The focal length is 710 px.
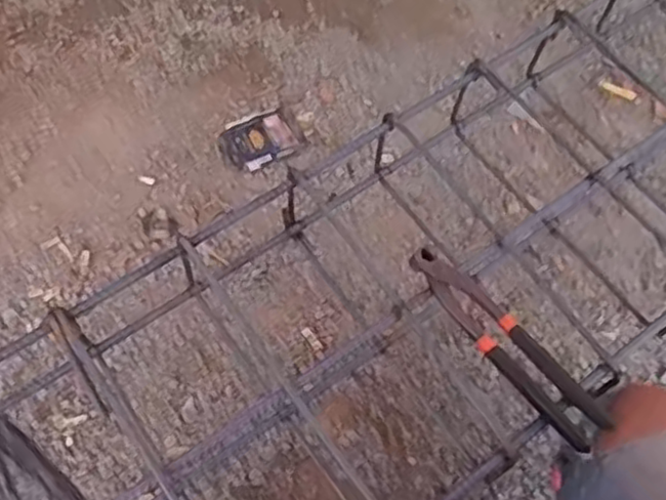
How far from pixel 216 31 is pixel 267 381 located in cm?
60.7

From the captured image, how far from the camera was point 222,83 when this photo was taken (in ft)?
3.706

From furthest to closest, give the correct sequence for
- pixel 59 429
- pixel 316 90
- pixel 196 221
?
pixel 316 90, pixel 196 221, pixel 59 429

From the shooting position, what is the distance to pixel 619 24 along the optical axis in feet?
3.919

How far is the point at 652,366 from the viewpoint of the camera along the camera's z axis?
3.068 feet

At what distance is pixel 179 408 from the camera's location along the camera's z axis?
879 millimetres

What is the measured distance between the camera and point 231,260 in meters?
0.983

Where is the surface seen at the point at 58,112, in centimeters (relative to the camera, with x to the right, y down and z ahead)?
(-41.8, -21.0, 108.2)

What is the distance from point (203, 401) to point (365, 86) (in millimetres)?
557

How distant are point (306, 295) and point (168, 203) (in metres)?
0.245

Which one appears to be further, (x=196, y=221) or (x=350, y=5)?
(x=350, y=5)

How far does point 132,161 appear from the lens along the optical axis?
1.046 metres

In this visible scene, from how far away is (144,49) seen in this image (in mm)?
1148

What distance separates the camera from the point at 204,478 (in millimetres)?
837

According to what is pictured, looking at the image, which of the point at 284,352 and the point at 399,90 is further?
the point at 399,90

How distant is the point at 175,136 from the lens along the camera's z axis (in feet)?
3.515

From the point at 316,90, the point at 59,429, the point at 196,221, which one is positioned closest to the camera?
the point at 59,429

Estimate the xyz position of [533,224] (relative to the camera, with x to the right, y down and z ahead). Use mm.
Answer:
(280, -35, 993)

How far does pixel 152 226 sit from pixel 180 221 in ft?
0.133

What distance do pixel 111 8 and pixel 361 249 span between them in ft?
1.978

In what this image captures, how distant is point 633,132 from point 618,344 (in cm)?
36.7

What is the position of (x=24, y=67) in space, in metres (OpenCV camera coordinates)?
(-0.487, -0.288, 1.119)
